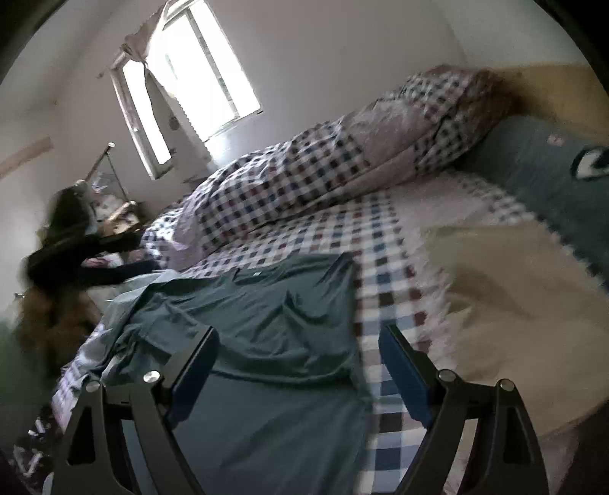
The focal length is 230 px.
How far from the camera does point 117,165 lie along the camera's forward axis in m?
1.303

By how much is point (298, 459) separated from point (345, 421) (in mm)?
66

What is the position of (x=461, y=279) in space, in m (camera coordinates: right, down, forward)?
(0.215, 0.020, 0.260)

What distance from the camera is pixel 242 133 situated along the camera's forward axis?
111.7cm

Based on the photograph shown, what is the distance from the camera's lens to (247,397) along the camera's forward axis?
275 mm

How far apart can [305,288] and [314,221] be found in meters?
0.296

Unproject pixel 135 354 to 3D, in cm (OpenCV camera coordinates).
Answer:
(-37.0, 20.1, 40.1)

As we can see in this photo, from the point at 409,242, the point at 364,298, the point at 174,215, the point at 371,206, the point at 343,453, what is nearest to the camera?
the point at 343,453

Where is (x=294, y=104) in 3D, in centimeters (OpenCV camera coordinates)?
(-3.1, -80.5, 98.2)

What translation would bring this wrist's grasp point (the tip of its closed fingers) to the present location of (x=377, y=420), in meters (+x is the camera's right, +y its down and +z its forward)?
(0.081, 0.129, 0.070)

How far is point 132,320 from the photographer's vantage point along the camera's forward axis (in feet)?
1.510

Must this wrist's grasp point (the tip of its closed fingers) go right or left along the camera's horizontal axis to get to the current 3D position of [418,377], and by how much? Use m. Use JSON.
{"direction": "right", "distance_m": 0.041}

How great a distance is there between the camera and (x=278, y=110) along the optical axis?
1.016 meters

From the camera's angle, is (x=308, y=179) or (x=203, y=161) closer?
(x=308, y=179)

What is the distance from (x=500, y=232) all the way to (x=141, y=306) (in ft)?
2.567

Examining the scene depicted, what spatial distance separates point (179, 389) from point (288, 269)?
0.431 metres

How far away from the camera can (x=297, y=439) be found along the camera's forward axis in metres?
0.205

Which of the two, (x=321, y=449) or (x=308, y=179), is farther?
(x=308, y=179)

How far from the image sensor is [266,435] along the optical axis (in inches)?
8.57

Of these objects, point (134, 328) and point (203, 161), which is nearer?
point (134, 328)

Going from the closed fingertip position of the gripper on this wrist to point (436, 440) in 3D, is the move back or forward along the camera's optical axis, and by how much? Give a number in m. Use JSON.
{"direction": "back", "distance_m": 0.087}

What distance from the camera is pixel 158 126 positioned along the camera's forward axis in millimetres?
1053

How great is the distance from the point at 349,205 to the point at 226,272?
16.14 inches

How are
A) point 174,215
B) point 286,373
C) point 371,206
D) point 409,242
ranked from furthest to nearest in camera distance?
point 174,215
point 371,206
point 409,242
point 286,373

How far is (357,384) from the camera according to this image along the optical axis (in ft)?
0.778

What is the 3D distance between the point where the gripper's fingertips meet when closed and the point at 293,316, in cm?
24.6

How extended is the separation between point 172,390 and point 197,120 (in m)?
1.570
